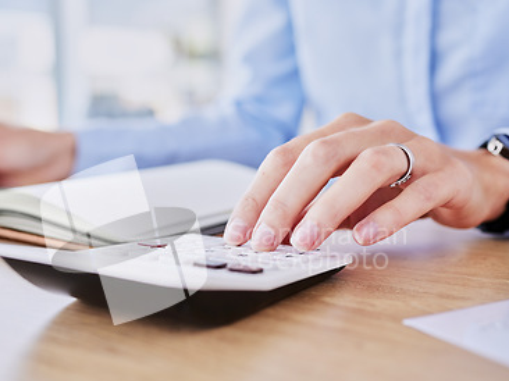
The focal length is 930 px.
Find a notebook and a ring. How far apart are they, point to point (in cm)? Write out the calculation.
Notebook: pixel (77, 203), depth ≈ 55.2 cm
Ring: pixel (409, 164), depth ≈ 51.6 cm
Offset across the image ≈ 19.1 cm
Depth offset = 55.2 − 51.6 = 3.6 cm
Distance = √(offset across the image² + depth offset²) = √(19.1² + 3.6²) = 19.4 cm
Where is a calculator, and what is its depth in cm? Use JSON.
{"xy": [174, 276], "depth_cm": 40.8}
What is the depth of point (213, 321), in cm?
40.6
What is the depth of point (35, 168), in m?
0.821
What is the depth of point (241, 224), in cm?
49.1
